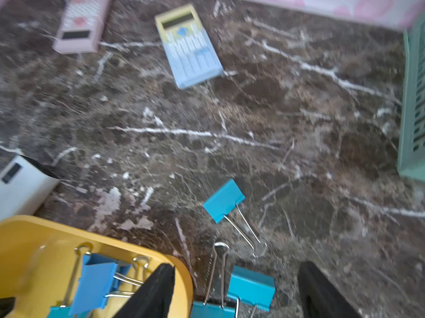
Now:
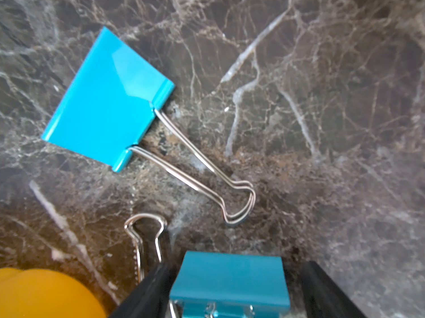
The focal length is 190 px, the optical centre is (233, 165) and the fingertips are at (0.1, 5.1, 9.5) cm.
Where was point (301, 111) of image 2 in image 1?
[288, 218]
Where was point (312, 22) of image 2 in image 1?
[296, 188]
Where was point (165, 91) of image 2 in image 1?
[241, 199]
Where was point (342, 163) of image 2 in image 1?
[302, 242]
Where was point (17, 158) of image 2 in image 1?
[174, 207]
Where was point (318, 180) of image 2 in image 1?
[292, 247]
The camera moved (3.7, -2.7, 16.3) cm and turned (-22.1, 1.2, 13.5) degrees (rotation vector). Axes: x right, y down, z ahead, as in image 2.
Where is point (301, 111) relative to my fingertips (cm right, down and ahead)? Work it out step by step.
In image 1: (288, 218)
Lens distortion: small, but non-square pixels can throw off triangulation
Depth: about 9.4 cm
Right of the camera: about 3.4 cm
Down from the camera: about -2.5 cm
From the fingertips = (right, down, depth) - fingertips = (3.4, -2.5, 9.4) - (0.1, 5.1, 9.5) = (3.3, -7.6, -0.1) cm
Between the fingers? no
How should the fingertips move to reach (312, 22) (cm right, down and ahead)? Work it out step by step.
In image 1: (296, 188)
Lens distortion: small, but non-square pixels can throw off triangulation
Depth: about 9.1 cm
Right of the camera: about 3.8 cm
Down from the camera: about -6.4 cm
From the fingertips = (right, down, depth) - fingertips = (3.8, -6.4, 9.1) - (0.1, 5.1, 9.5) = (3.7, -11.5, -0.4) cm
Between the fingers? no
